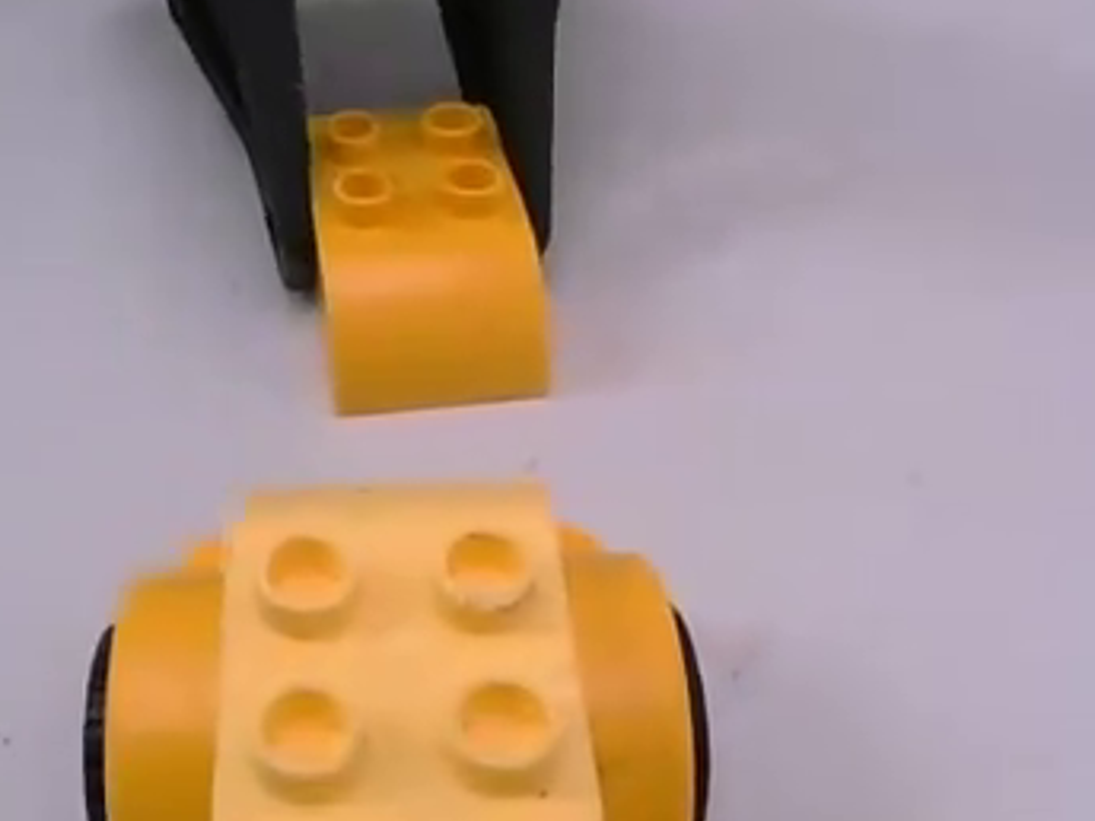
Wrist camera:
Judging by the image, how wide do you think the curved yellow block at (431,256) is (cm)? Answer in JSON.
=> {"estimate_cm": 3.2}
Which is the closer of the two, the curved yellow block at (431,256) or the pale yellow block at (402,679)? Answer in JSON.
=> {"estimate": "pale yellow block"}
